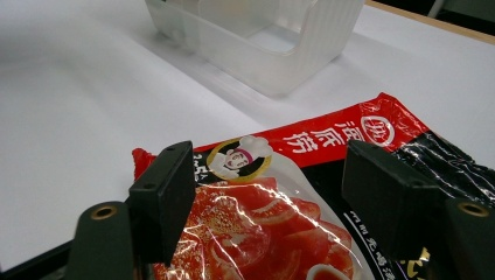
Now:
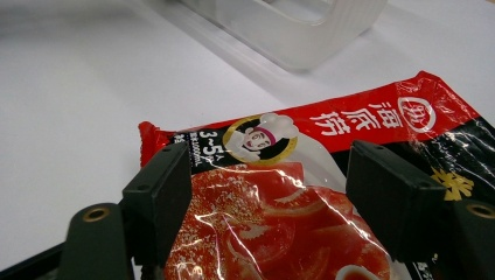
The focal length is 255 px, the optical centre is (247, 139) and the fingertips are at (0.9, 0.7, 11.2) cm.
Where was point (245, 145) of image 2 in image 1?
[226, 164]
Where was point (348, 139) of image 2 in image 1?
[316, 155]
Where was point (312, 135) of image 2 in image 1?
[284, 154]
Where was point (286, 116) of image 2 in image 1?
[262, 137]
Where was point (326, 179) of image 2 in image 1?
[296, 190]
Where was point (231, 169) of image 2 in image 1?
[214, 186]
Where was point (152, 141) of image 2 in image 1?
[144, 165]
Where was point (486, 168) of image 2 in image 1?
[436, 175]
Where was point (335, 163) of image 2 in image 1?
[305, 177]
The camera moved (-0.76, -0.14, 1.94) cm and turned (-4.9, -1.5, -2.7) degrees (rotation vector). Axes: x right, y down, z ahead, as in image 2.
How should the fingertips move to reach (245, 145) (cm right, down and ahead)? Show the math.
Match in image 1: (226, 164)
Lens distortion: small
Without the rotation = (226, 164) rotated by (4.9, 1.5, 2.7) degrees = (232, 141)
Disparity in x = 232 - 245 = -13 px
Pixels from centre = 232 - 247 = -15 px
Depth = (focal length * move right - pixels from centre * move ahead) / disparity = (255 * (-0.76) - (-15) * 1.94) / (-13) = (-193.8 - (-29.1)) / (-13) = -164.7 / (-13) = 12.7 cm
Right of the camera = (x - centre x) * depth / focal length = (245 - 247) * 12.7 / 255 = -0.1 cm
Down from the camera = (y - centre y) * depth / focal length = (145 - 139) * 12.7 / 255 = 0.3 cm
From the fingertips = (right, down, depth) - fingertips = (-0.1, 0.3, 12.7) - (0.9, 0.7, 11.2) = (-1.0, -0.4, 1.5) cm
Would closing now pinch that exact spot? no
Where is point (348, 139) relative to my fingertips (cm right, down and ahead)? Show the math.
Match in image 1: (316, 155)
Lens distortion: small
Without the rotation = (316, 155) rotated by (4.9, 1.5, 2.7) degrees = (323, 137)
Disparity in x = 323 - 348 = -25 px
Pixels from centre = 323 - 247 = 76 px
Depth = (focal length * move right - pixels from centre * move ahead) / disparity = (255 * (-0.76) - 76 * 1.94) / (-25) = (-193.8 - 147.44) / (-25) = -341.24 / (-25) = 13.6 cm
Right of the camera = (x - centre x) * depth / focal length = (348 - 247) * 13.6 / 255 = 5.4 cm
Down from the camera = (y - centre y) * depth / focal length = (139 - 139) * 13.6 / 255 = 0.0 cm
From the fingertips = (right, down, depth) - fingertips = (5.4, 0.0, 13.6) - (0.9, 0.7, 11.2) = (4.5, -0.7, 2.4) cm
Would closing now pinch that exact spot? no
